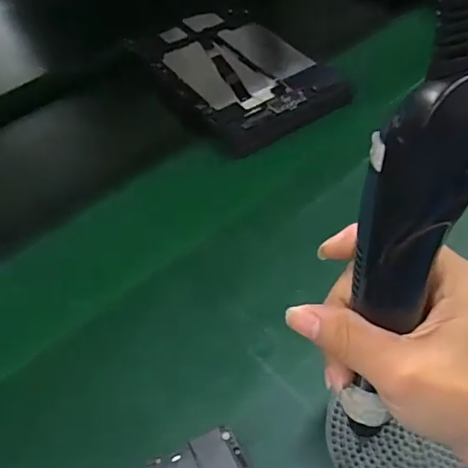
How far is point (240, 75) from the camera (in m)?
0.552
